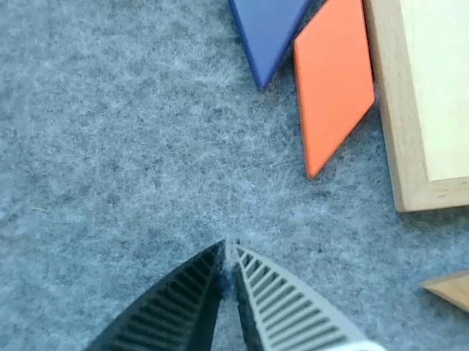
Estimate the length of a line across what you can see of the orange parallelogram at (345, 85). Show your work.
True size: about 2.5 cm
Edges: (298, 91), (371, 83)
Size in pixels = sqrt((371 - 298)^2 + (91 - 83)^2) = 73 px
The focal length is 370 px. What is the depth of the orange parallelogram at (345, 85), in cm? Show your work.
Distance from the camera = focal length * true size / size in pixels = 370 * 2.5 / 73 = 12.7 cm
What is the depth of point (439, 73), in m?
0.128
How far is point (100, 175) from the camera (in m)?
0.135
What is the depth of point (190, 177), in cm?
13.3
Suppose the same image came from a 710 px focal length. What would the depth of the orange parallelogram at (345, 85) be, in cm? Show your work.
Distance from the camera = focal length * true size / size in pixels = 710 * 2.5 / 73 = 24.3 cm
